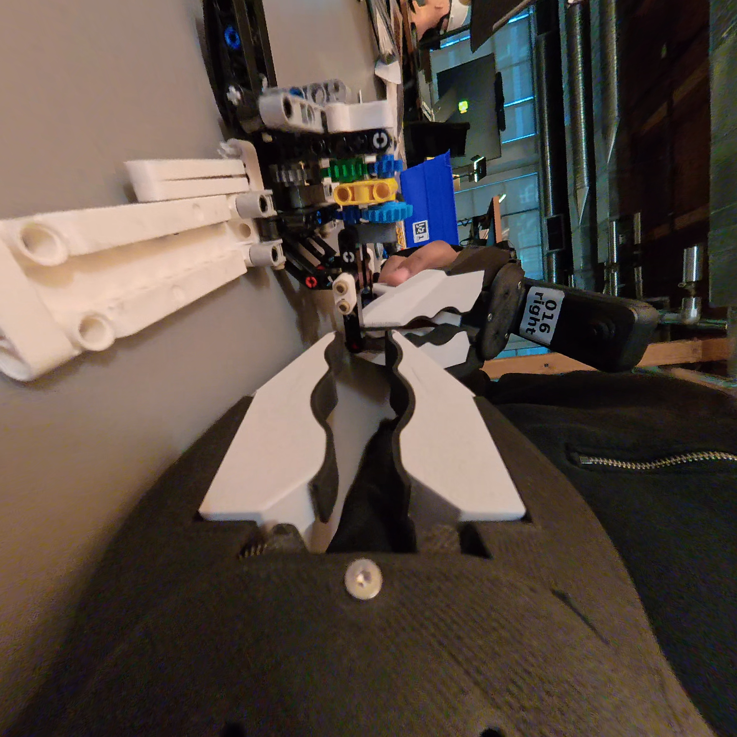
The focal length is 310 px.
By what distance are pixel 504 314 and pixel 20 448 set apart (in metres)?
0.247

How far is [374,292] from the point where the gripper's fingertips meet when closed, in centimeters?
4.0

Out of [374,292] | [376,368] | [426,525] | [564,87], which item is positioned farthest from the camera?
[564,87]

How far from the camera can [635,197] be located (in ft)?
12.699

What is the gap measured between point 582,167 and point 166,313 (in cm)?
617.9

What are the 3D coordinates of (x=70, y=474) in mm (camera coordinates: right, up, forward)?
(-60, -21, 62)

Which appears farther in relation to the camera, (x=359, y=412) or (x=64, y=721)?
(x=359, y=412)

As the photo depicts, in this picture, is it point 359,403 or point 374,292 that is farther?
point 359,403

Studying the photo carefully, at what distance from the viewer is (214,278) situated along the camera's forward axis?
99 mm

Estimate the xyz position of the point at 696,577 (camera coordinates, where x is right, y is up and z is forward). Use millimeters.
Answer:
(179, -114, 168)

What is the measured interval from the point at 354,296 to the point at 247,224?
49mm

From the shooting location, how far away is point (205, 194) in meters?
0.095

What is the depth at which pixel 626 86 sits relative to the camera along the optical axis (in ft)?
12.603

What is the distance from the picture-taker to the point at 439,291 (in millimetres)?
174

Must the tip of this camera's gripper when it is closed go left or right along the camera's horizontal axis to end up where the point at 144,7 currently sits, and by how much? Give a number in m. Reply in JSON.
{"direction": "left", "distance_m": 0.064}

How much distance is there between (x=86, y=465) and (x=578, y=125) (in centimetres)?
645.4

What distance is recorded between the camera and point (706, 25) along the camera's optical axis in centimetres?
274.6

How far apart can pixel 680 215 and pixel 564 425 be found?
15.002 ft

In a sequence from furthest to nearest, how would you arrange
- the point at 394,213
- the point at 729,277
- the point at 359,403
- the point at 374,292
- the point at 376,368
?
the point at 729,277, the point at 376,368, the point at 359,403, the point at 374,292, the point at 394,213

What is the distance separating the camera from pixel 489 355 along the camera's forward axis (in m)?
0.239

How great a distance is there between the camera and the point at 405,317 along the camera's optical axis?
16.2 cm

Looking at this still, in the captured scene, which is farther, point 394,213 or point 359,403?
point 359,403

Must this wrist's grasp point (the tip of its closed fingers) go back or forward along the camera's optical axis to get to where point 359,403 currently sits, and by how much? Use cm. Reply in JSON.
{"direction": "forward", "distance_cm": 9.0}

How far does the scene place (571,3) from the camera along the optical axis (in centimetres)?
182.7

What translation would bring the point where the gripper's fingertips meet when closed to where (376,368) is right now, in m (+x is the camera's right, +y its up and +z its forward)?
(0.008, -0.015, 0.152)

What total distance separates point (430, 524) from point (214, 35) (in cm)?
17.1

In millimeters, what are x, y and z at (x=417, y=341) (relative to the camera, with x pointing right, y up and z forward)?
(29, 16, 184)
